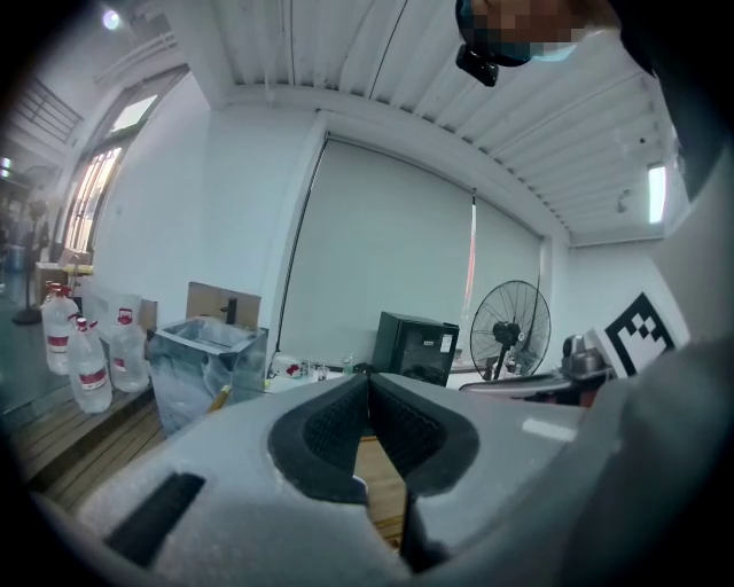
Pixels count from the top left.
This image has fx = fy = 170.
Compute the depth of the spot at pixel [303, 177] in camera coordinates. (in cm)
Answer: The spot at pixel [303, 177] appears at a camera distance of 114.1 centimeters.
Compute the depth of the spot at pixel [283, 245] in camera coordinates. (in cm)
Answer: The spot at pixel [283, 245] appears at a camera distance of 111.4 centimeters.
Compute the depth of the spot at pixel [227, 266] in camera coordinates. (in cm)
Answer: The spot at pixel [227, 266] appears at a camera distance of 102.7 centimeters.
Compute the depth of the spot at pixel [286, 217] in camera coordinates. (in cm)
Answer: The spot at pixel [286, 217] appears at a camera distance of 111.6 centimeters.
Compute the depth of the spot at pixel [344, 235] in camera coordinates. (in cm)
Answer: The spot at pixel [344, 235] appears at a camera distance of 142.6 centimeters.
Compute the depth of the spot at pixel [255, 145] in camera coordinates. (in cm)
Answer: The spot at pixel [255, 145] appears at a camera distance of 104.2 centimeters.
